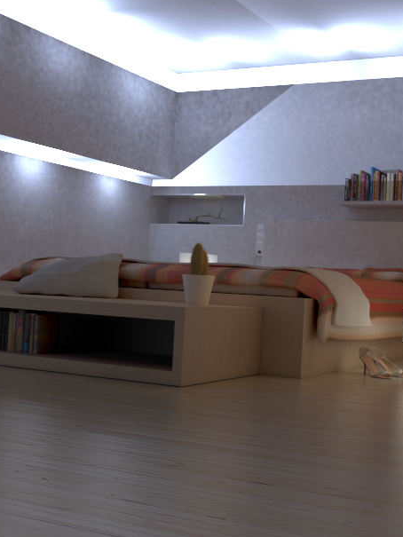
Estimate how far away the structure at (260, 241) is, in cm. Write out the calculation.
Opposite edges: (260, 222), (258, 256)
Physical span ≈ 30.2 cm
Span in the image = √((260 - 258)² + (256 - 222)²) = 34 px
Focal length ≈ 790 px
Distance = focal length · physical span / span in the image = 790 · 30.2 / 34 = 701.7 cm
